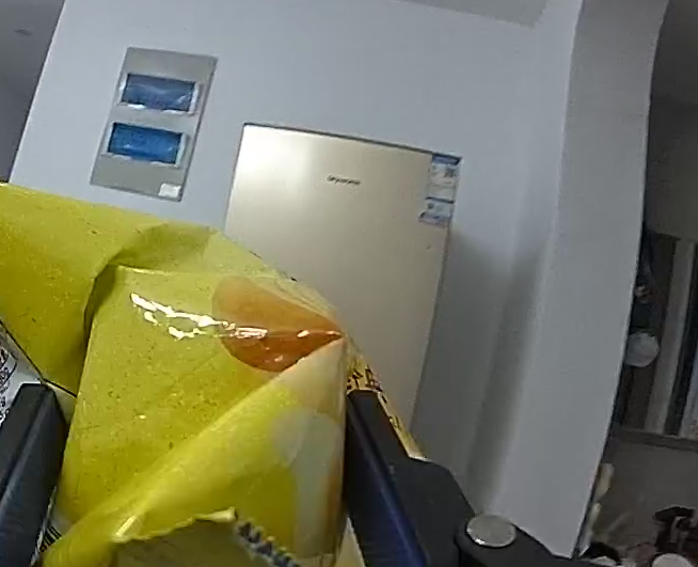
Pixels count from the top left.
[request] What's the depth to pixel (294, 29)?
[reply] The distance between the lens and pixel (294, 29) is 2061 millimetres.
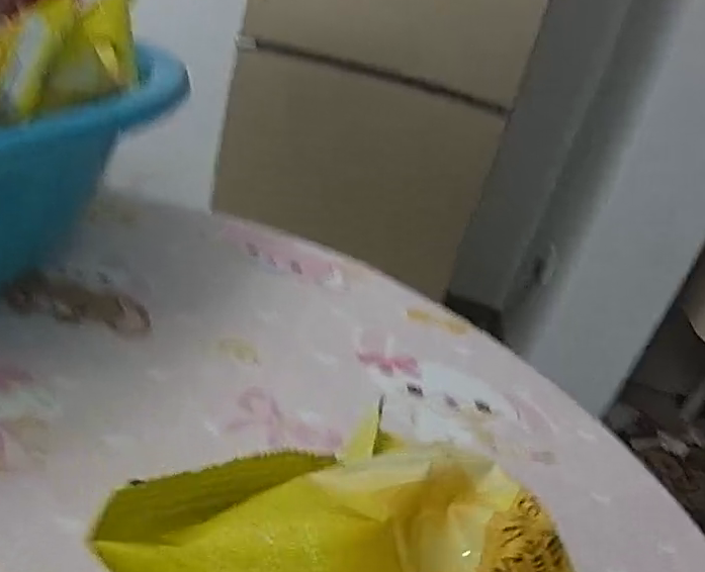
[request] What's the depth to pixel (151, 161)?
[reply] The distance between the lens and pixel (151, 161) is 1793 millimetres.
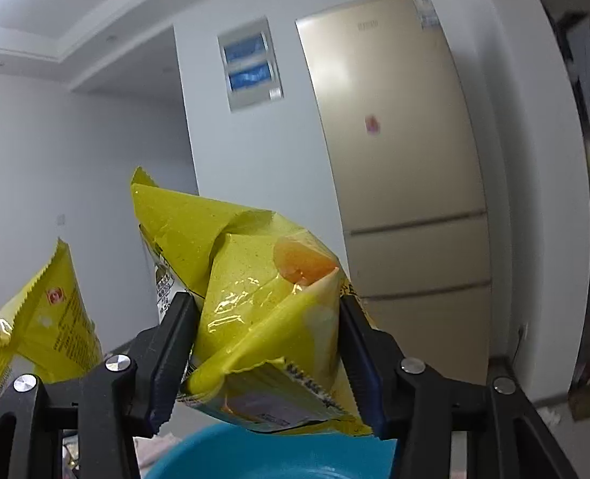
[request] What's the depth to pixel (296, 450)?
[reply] The distance between the lens and pixel (296, 450) is 414 millimetres.
